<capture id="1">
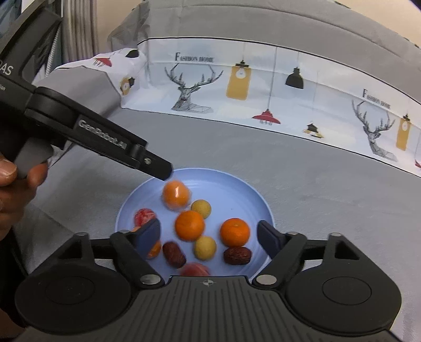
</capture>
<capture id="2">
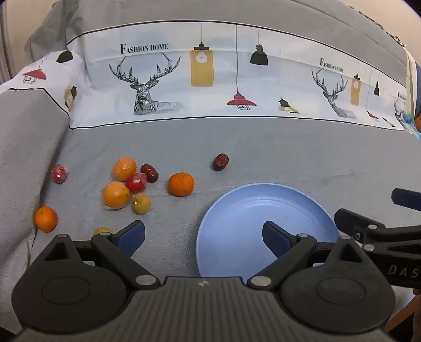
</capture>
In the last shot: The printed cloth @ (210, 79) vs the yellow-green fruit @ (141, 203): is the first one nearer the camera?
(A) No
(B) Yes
(A)
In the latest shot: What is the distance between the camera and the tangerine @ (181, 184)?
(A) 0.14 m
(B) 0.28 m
(B)
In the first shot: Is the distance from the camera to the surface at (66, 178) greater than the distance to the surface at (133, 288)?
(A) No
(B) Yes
(B)
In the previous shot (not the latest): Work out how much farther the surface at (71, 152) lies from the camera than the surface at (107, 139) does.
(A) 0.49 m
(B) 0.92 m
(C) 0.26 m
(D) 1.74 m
(C)
